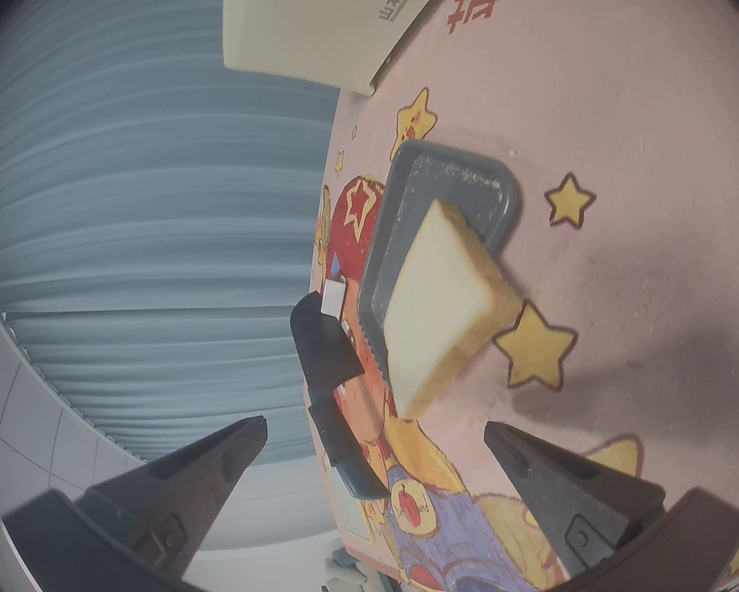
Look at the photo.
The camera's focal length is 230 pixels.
How far back from the lens is the point at <519, 446> (centimetres)?
It's about 6.4 centimeters away.

How far from the camera would you say the point at <520, 209> is (centimetres)?
The point at <520, 209> sits about 8.4 centimeters away.

Distance of the point at <233, 432> from the lens (centimetres)?
Somewhere near 7.4 centimeters.

Camera-to-point at <284, 146> range (centimetres)?
Close to 73.2 centimeters.

How far does the point at <494, 403> lie from the point of view of this shot (centimetres)?
Somewhere near 9.7 centimeters.

what is distance of the point at <495, 309> to the camera
In centimetres, please.
6.4 centimeters, roughly.

Estimate the camera's range to the point at <426, 251>. In centimetres, please.
Maybe 10.9 centimeters.

Measure the point at <494, 403> to the point at <233, 432>, straight line. In centimetres, please.
Around 11.6 centimeters.

